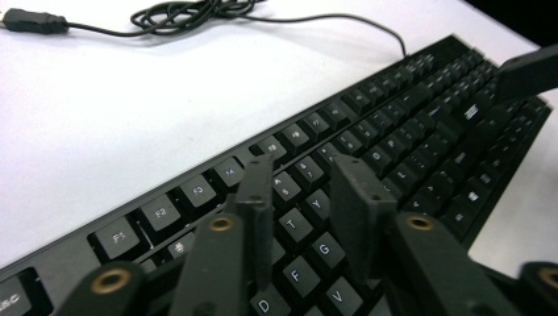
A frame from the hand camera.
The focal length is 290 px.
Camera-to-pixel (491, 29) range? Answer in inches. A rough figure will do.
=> 16 inches from the camera.
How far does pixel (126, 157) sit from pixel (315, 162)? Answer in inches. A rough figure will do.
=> approx 4 inches
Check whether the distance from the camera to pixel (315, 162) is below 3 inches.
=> No
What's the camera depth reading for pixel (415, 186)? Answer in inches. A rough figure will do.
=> Estimated at 7 inches.
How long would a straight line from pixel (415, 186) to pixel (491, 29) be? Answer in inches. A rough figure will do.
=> 15 inches or so.
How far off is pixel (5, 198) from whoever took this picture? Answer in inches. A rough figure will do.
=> Its depth is about 5 inches.
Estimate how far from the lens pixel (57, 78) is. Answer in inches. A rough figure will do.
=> 7 inches from the camera.
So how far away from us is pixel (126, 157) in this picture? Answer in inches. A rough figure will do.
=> Around 6 inches.
